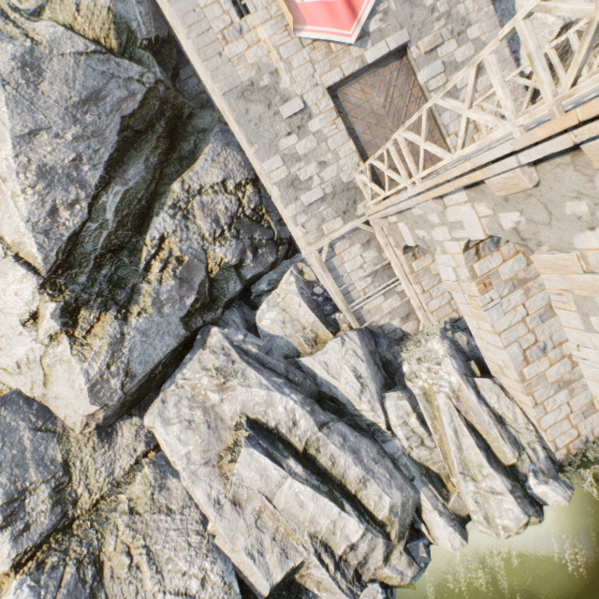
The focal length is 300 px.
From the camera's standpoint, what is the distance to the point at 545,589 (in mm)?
6234

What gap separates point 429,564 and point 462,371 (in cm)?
505

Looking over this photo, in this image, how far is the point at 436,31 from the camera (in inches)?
376

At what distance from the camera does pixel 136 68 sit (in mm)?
9977

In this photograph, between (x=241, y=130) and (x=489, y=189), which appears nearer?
(x=489, y=189)

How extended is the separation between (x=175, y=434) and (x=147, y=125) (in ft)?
33.9

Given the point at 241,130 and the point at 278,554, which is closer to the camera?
the point at 278,554

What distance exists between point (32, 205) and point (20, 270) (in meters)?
1.85

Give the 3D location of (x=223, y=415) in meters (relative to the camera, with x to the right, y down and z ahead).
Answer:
(-2.36, 3.58, 9.27)

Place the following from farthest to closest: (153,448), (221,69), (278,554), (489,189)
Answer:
1. (153,448)
2. (221,69)
3. (278,554)
4. (489,189)

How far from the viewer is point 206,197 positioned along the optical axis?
1055 centimetres

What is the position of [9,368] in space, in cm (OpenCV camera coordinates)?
(-995, 236, 1029)

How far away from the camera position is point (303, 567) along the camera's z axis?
8.02m

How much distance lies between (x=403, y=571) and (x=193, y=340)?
9032 millimetres

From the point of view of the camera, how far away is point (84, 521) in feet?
29.2

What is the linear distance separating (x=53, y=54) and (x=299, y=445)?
1377 cm

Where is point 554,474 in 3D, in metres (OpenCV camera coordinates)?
(6.49, 4.46, 7.62)

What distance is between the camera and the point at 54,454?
973 cm

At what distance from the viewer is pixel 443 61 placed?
31.8 ft

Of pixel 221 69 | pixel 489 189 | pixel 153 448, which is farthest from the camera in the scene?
pixel 153 448

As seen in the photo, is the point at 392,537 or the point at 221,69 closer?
the point at 392,537

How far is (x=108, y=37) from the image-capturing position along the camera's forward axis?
1041cm

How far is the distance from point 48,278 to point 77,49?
7.29m
